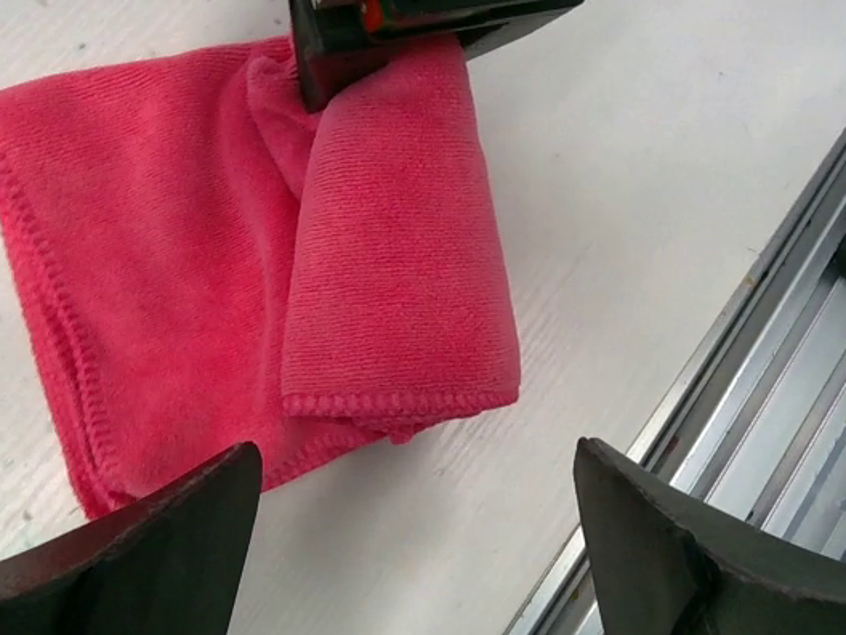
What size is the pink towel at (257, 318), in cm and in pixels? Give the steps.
Real span ≈ 14.9 cm
Endpoints: (203, 50), (290, 478)
Apparent span = sqrt((290 - 203)^2 + (478 - 50)^2) = 437 px
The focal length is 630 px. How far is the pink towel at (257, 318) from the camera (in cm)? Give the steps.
Depth = focal length * real span / apparent span = 630 * 14.9 / 437 = 21.5 cm
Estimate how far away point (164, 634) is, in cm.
9.6
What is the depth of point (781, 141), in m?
0.279
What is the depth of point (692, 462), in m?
0.259
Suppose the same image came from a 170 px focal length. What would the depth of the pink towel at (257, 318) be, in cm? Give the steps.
Depth = focal length * real span / apparent span = 170 * 14.9 / 437 = 5.8 cm
